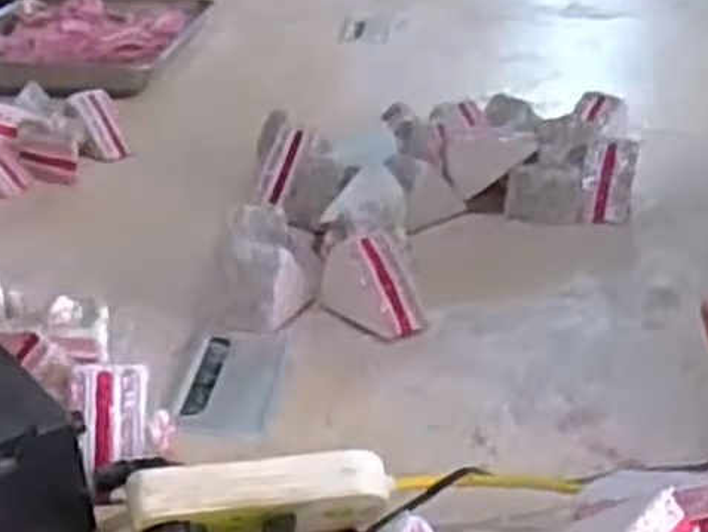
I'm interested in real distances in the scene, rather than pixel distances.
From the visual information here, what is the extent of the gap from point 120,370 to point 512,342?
34.2 cm

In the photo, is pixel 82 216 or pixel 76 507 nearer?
pixel 76 507

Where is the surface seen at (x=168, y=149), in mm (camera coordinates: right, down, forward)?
(-231, -142, 1402)

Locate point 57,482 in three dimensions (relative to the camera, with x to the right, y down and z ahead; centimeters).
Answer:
(-17.0, 12.3, 62.7)

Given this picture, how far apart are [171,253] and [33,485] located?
1.612 feet

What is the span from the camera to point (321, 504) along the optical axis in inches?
25.06

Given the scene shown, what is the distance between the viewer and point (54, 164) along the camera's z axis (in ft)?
4.165

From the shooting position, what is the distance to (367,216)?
1.019 meters

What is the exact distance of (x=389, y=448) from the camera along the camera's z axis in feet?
2.528

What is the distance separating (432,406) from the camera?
2.698 feet

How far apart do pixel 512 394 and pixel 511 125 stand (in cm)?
54.1

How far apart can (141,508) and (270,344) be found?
312 millimetres

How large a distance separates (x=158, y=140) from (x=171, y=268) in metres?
0.402

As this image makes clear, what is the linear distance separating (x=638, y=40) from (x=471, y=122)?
0.853 meters

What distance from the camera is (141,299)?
97.7 cm

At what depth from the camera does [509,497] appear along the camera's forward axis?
698 mm

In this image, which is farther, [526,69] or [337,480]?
[526,69]

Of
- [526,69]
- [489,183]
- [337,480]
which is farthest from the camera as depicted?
[526,69]

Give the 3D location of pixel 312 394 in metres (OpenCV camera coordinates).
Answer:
(-0.032, 0.096, 0.840)

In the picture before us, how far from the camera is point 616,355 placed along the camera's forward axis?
912mm

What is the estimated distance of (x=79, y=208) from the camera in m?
1.210

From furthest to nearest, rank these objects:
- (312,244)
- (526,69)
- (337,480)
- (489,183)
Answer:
(526,69), (489,183), (312,244), (337,480)

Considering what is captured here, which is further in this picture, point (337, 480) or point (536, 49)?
point (536, 49)
